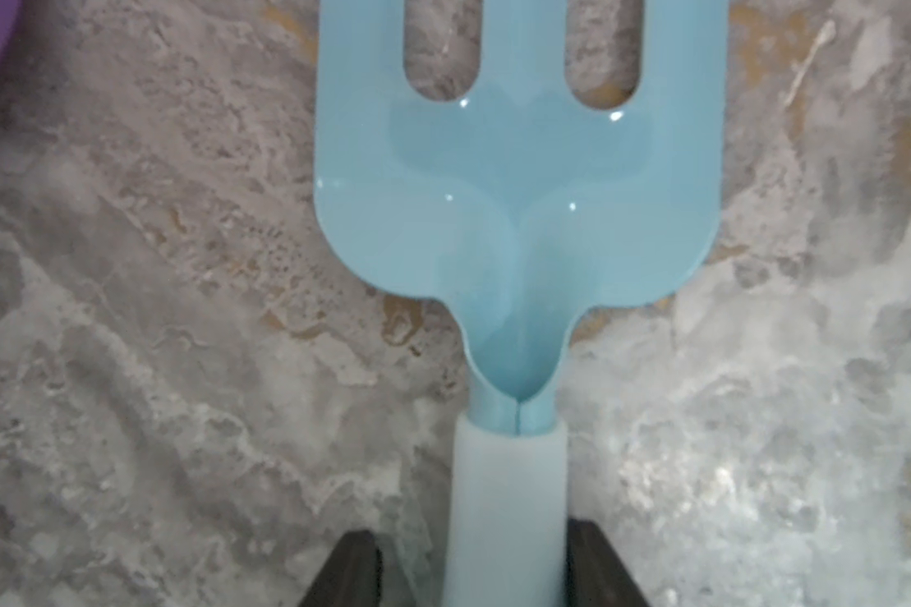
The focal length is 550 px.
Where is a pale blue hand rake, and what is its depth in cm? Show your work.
Position in the image: (529, 208)
Edges: (318, 219), (716, 224)
Size in pixels = √((716 − 318)² + (224 − 219)²) = 398 px
Real size ≈ 6.4 cm
Depth = focal length × real size ÷ size in pixels = 550 × 6.4 ÷ 398 = 8.8 cm
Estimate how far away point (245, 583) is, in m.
0.10
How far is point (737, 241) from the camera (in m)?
0.09
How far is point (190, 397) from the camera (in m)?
0.10
